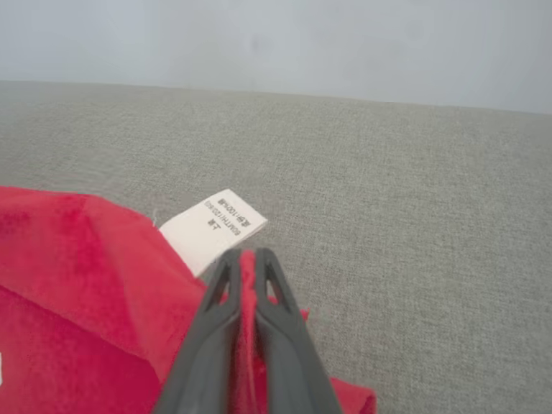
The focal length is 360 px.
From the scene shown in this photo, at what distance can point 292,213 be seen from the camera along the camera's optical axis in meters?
0.191

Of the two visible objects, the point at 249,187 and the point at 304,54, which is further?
the point at 304,54

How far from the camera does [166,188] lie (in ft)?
0.683

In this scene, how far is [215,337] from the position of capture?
2.74 inches

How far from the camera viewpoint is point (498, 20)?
364mm

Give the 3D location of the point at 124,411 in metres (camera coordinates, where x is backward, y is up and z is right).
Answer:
(-0.121, -0.074, -0.054)

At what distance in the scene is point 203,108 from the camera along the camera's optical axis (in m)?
0.281

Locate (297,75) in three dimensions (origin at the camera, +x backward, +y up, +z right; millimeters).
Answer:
(-462, 167, 26)

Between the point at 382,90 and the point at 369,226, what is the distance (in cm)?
31.3

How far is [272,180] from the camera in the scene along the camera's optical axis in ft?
0.692

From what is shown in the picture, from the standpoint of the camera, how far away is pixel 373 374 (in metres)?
0.131

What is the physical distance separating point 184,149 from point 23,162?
0.112 meters

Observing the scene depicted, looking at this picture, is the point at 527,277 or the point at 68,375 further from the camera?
the point at 527,277

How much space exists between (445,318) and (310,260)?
6.2 cm

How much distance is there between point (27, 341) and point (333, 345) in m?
0.128

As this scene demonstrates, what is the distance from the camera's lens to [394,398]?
125mm

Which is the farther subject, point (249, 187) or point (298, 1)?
point (298, 1)

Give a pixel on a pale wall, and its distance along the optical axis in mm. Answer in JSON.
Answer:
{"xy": [261, 21], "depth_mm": 427}
